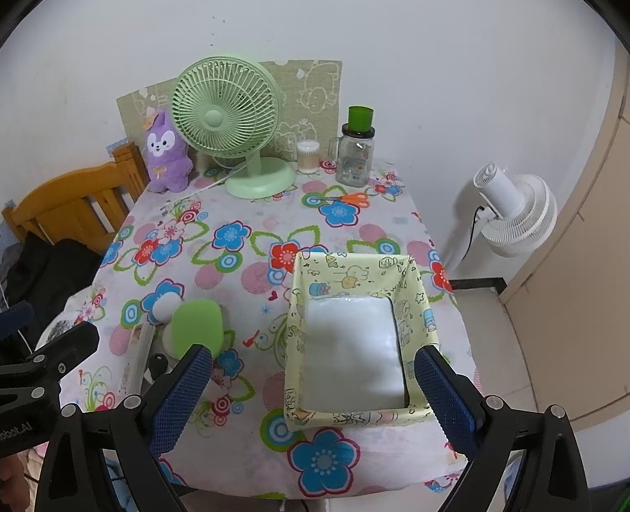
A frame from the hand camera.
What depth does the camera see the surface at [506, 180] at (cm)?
~54.5 cm
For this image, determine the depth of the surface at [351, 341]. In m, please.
~0.333 m
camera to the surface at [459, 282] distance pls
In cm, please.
~121.7 cm
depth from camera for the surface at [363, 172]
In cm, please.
~55.5 cm
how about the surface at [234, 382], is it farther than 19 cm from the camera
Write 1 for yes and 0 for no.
1
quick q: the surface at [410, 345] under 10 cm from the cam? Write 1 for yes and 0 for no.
0
